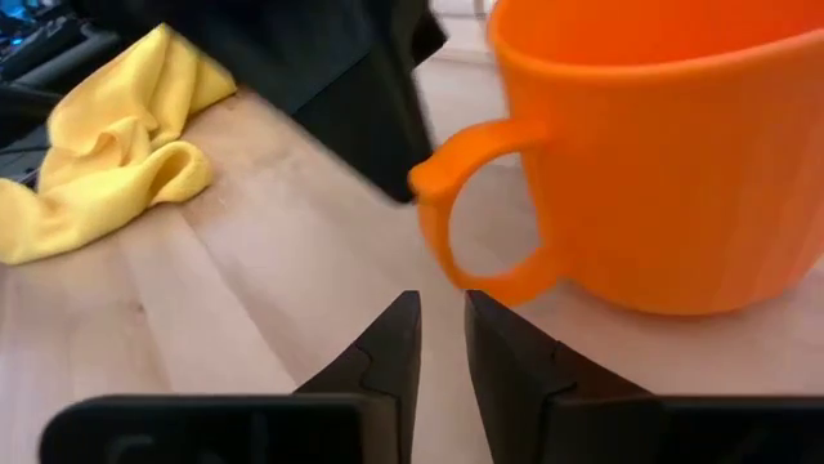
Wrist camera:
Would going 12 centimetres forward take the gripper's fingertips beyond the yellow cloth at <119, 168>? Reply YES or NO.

NO

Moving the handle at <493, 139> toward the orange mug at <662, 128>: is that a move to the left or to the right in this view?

right

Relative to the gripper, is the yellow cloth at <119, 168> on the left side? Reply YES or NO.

YES

